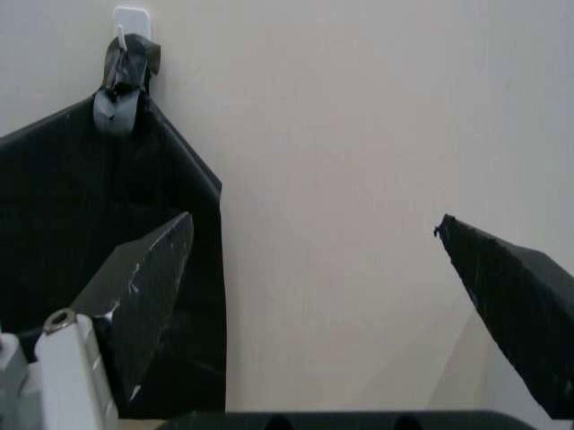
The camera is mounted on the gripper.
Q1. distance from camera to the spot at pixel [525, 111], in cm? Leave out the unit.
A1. 43.8

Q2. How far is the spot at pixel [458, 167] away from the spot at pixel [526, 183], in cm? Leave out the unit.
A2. 11.4

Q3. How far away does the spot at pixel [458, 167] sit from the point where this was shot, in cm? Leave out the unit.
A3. 44.8

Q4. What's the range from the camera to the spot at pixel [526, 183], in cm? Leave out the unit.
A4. 45.5

